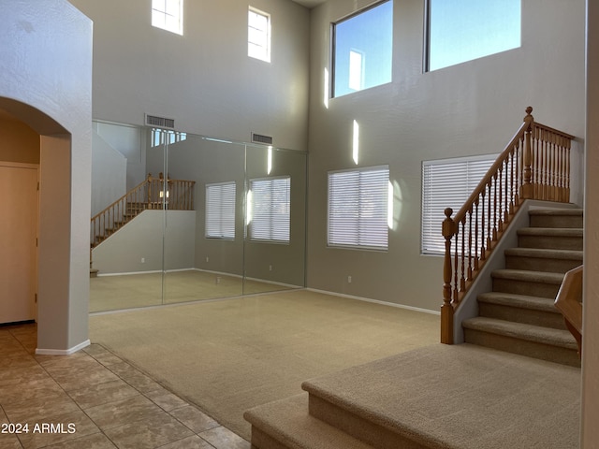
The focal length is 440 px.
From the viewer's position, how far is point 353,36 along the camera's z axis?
8031mm

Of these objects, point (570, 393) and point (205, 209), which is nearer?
point (570, 393)

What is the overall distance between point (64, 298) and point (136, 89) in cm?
348

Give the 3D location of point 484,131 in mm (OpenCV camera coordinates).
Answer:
(2540, -1280, 6105)

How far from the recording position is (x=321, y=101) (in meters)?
8.47

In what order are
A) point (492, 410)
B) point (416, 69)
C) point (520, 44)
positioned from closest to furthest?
point (492, 410) → point (520, 44) → point (416, 69)

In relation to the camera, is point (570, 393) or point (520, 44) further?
point (520, 44)

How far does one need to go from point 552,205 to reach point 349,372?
3604 millimetres

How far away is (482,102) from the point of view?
242 inches

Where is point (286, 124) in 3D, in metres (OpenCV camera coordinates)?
(-0.24, -1.88, 8.38)

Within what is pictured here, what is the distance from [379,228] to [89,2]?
17.8 feet

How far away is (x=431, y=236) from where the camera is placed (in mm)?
6691

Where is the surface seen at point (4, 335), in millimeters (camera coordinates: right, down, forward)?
(-3373, 1267, 5074)

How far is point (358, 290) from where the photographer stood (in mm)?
7738

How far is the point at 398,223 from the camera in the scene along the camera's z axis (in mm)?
7062

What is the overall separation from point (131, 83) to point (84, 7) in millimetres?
1115

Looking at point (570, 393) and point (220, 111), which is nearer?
point (570, 393)

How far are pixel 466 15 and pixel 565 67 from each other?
5.43 feet

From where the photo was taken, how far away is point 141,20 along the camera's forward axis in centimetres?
660

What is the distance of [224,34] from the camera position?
24.7 ft

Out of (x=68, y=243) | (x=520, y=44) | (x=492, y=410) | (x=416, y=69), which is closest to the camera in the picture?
(x=492, y=410)

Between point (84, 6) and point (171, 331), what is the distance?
14.9 ft

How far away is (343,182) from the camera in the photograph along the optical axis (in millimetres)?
8039
